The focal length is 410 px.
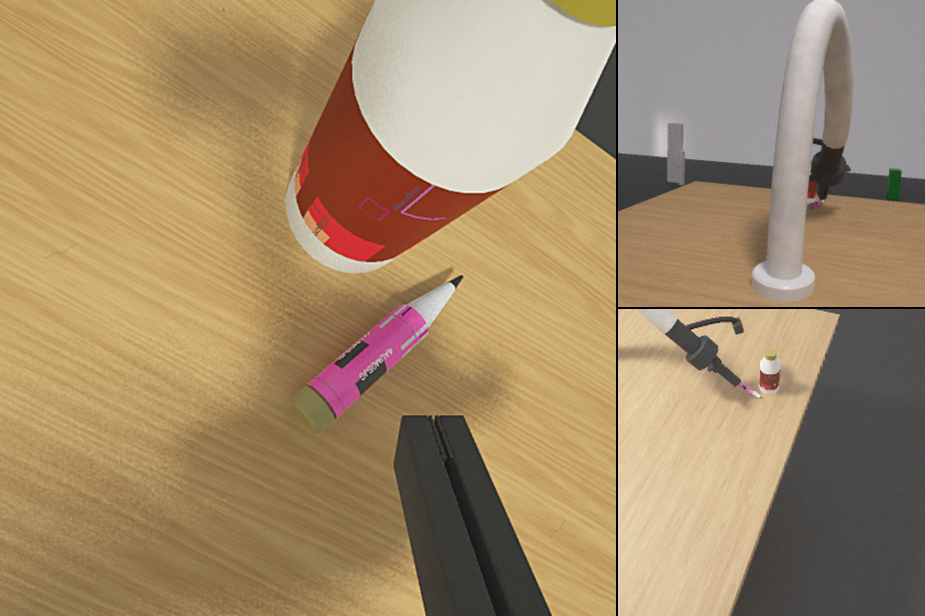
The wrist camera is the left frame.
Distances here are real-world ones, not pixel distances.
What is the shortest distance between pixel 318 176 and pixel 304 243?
0.036 metres

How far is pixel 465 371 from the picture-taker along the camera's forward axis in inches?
6.70

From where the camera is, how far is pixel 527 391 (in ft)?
0.579

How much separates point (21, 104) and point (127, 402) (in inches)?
4.30

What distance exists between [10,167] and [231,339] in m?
0.093

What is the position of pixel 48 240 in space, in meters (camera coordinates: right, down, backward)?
(-0.086, -0.023, -0.137)

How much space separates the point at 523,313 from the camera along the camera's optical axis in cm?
18.3

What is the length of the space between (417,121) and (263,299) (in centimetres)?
8.7

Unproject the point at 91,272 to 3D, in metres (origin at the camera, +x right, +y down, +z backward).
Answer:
(-0.073, -0.012, -0.139)

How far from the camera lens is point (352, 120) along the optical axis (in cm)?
9.8

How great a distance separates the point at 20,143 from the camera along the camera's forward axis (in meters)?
0.141

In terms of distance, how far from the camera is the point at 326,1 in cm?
18.7

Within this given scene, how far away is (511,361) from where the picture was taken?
0.581 feet

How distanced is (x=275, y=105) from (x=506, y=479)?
17.9 cm

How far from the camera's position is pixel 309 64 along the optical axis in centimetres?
17.8

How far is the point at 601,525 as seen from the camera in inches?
6.84

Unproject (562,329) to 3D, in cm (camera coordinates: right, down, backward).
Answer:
(11.5, 1.0, -18.7)
